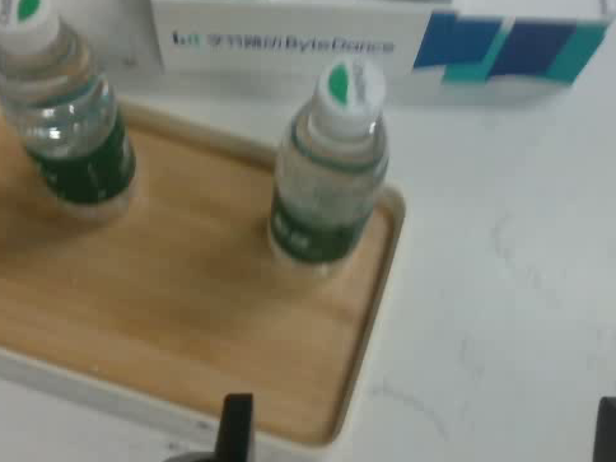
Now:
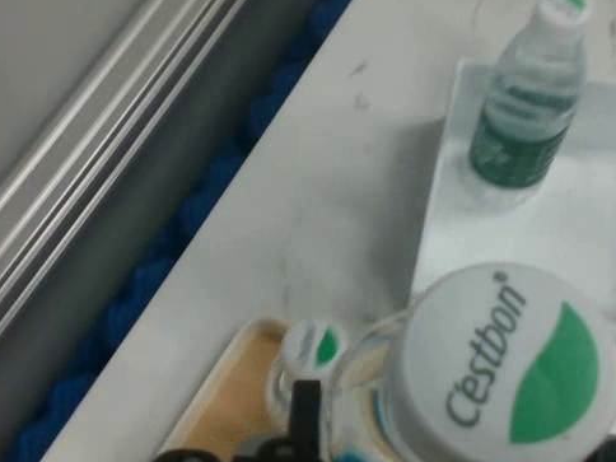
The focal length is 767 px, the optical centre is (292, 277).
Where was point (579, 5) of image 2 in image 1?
out of view
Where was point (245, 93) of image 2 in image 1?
out of view
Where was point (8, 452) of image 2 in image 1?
out of view
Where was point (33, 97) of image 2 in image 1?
out of view
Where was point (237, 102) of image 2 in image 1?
out of view
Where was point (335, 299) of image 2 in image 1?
hidden
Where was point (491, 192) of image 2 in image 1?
out of view
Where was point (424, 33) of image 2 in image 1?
out of view
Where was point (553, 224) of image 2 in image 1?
out of view
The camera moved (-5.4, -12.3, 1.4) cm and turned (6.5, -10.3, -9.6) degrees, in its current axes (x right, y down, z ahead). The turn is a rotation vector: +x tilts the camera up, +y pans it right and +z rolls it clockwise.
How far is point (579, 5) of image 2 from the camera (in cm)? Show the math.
Same point in image 1: out of view, so can't triangulate
Estimated depth: about 44.3 cm
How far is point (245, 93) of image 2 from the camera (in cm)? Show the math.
Same point in image 1: out of view, so can't triangulate
Estimated depth: about 92.2 cm
